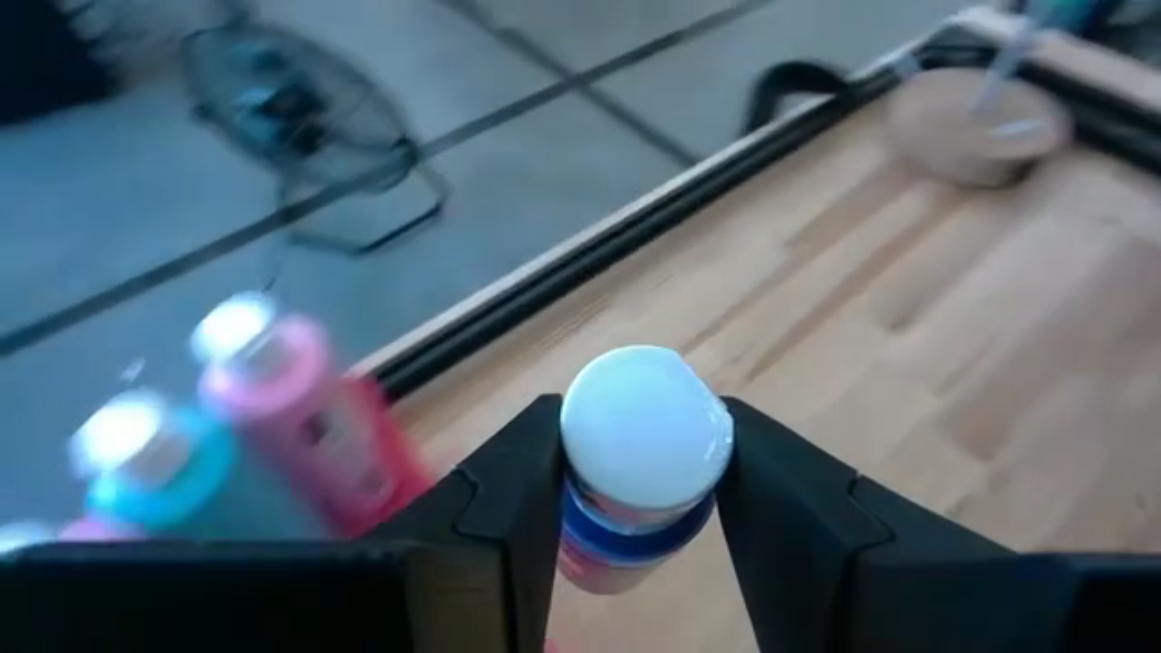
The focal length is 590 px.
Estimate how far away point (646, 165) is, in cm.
190.3
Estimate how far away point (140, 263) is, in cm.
164.8
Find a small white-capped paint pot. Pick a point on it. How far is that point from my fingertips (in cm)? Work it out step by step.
Where the fingertips would meet: pixel (638, 434), depth ≈ 11.0 cm
Small white-capped paint pot: pixel (646, 423), depth ≈ 8.9 cm
Ahead = object depth − fingertip depth = 8.9 − 11.0 = -2.1 cm
Right of the fingertips ≈ -0.1 cm
Down from the fingertips ≈ -0.5 cm
Total distance = √(ahead² + right² + down²) = √((-2.1)² + (-0.1)² + (-0.5)²) = 2.2 cm
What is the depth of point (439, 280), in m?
1.615
